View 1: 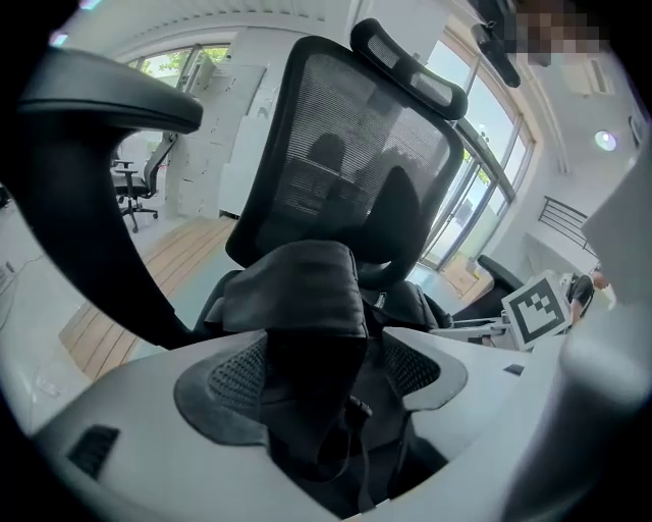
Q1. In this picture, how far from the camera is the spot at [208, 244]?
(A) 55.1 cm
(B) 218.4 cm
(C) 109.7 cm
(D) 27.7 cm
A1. C

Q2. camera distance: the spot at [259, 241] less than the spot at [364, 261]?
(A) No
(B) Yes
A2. B

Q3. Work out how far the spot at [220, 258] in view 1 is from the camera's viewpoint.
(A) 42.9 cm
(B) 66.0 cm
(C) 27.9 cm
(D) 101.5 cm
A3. D

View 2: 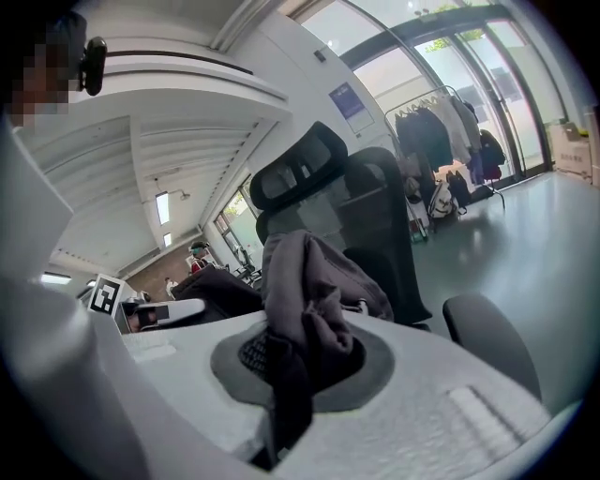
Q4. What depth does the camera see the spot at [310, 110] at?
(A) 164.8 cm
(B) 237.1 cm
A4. A

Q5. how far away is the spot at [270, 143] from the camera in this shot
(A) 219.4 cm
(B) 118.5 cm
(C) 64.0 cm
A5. A

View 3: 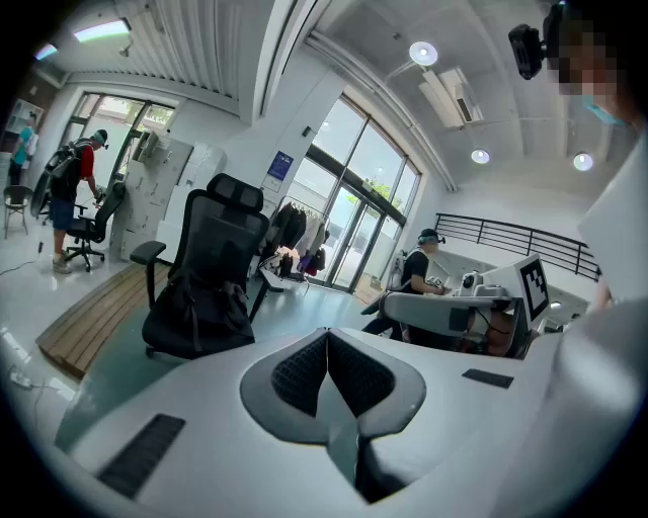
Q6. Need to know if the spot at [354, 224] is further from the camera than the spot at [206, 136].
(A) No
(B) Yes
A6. B

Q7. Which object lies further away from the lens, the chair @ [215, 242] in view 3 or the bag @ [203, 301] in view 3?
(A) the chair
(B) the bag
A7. A

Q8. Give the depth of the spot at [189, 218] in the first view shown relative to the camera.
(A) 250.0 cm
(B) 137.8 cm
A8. B

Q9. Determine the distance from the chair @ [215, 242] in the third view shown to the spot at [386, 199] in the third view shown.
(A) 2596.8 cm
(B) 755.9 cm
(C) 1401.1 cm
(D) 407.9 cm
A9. D

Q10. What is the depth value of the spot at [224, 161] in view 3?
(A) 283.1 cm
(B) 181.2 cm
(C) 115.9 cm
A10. B

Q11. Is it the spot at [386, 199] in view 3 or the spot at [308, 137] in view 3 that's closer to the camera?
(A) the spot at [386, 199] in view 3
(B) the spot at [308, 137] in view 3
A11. B

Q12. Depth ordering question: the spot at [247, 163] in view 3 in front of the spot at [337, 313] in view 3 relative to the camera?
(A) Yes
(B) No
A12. A

